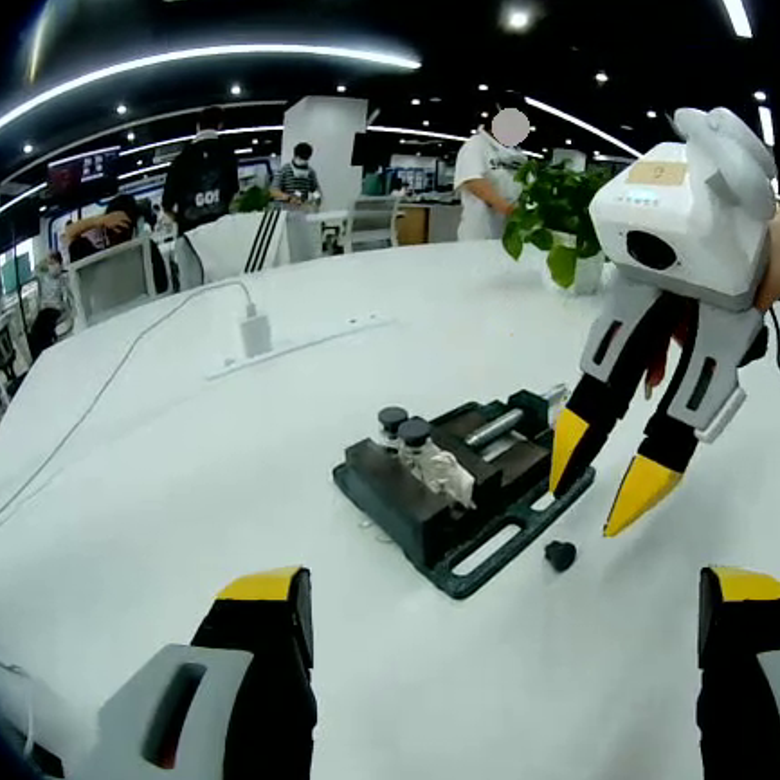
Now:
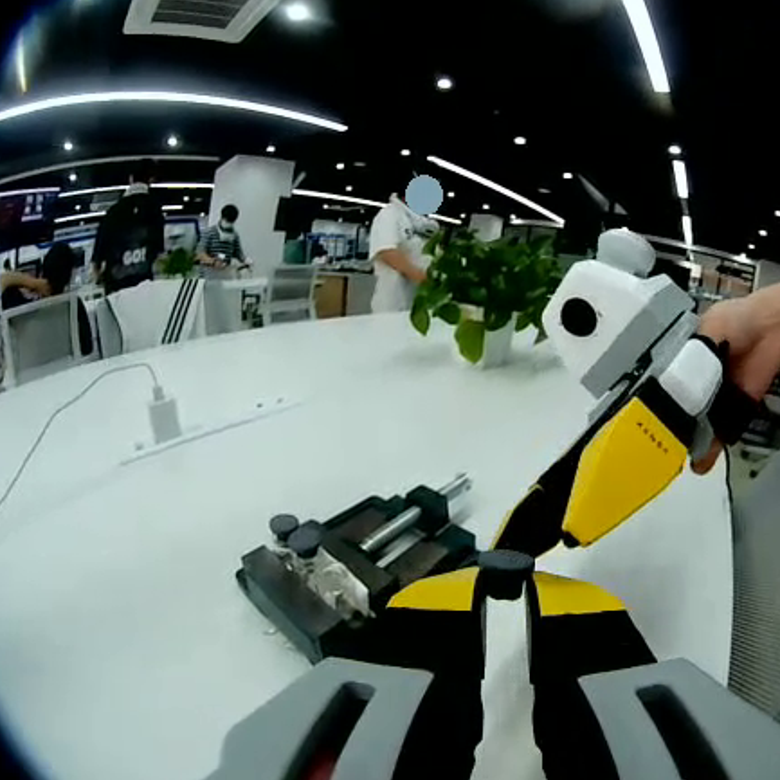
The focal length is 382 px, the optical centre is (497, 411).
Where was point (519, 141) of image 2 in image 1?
[600, 77]
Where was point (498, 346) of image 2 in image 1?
[590, 274]
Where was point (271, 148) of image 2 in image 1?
[341, 88]
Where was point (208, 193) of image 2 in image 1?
[278, 135]
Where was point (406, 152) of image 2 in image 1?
[483, 87]
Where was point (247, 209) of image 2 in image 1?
[321, 147]
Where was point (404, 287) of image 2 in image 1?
[490, 217]
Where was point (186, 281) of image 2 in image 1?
[267, 213]
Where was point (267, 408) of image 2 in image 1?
[361, 323]
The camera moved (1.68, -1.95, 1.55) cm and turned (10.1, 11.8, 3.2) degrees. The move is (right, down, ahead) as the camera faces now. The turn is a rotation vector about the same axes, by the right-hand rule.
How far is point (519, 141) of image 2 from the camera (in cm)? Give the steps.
In image 1: (600, 77)
Lens distortion: too large to triangulate
Depth ≈ 395.9 cm
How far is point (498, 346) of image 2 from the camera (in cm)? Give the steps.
In image 1: (590, 274)
Lens distortion: too large to triangulate
Depth ≈ 79.8 cm
